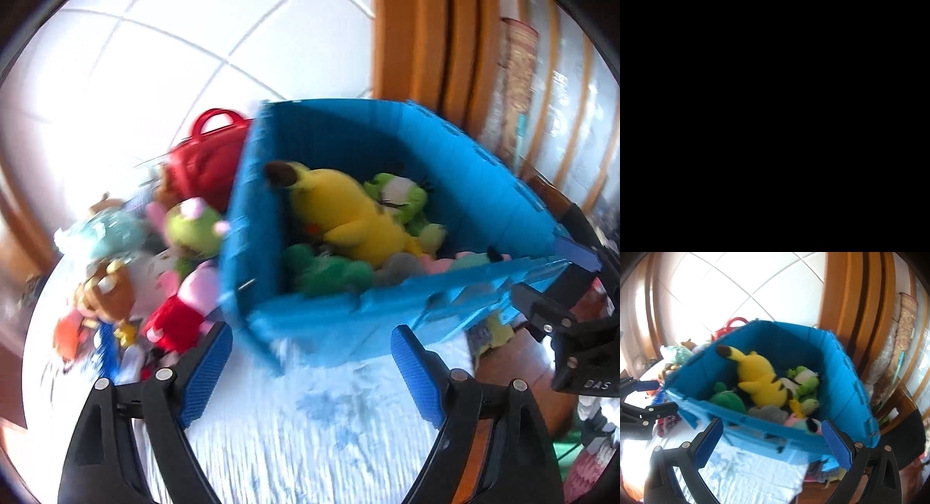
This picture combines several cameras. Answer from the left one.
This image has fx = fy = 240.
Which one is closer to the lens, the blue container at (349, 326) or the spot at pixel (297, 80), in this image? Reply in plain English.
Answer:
Looking at the blue container at (349, 326) and the spot at pixel (297, 80), what sits nearer the lens is the blue container at (349, 326).
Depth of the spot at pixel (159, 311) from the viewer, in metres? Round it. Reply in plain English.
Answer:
Along the camera's viewing axis, the spot at pixel (159, 311) is 0.37 metres out.
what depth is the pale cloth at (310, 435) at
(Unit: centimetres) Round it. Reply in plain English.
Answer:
From where the picture was taken, the pale cloth at (310, 435) is about 32 centimetres away.
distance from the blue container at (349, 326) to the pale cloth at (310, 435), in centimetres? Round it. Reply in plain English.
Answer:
The 3D distance between the blue container at (349, 326) and the pale cloth at (310, 435) comes to 29 centimetres.
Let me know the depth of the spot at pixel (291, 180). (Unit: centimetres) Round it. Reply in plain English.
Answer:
The spot at pixel (291, 180) lies at roughly 29 centimetres from the camera.
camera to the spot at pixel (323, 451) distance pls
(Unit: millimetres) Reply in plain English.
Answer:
The range from the camera to the spot at pixel (323, 451) is 303 millimetres.
